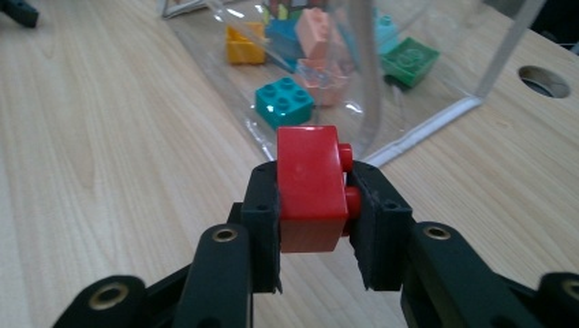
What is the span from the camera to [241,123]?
221mm

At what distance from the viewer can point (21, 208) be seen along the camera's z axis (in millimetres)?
168

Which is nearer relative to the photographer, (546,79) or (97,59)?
(97,59)

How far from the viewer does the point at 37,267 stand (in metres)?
0.152

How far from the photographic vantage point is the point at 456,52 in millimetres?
307

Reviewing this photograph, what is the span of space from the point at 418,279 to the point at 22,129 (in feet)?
0.829

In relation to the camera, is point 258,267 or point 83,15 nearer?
point 258,267

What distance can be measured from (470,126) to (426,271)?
22.8cm

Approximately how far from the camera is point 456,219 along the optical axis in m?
0.193

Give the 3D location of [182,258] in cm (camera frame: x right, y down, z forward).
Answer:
(-5.8, 5.2, 16.2)

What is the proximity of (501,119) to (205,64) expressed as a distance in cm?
25.9

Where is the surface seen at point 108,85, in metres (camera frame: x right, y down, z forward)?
(-0.141, -0.061, 0.230)

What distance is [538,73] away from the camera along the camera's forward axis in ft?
1.016

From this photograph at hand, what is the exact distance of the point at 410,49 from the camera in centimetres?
26.1

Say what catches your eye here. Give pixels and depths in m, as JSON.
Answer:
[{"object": "small red plastic building brick", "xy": [310, 186], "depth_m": 0.087}]

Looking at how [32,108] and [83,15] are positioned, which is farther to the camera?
[83,15]

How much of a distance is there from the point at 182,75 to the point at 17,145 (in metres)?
0.120

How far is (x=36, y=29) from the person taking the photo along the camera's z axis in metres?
0.262
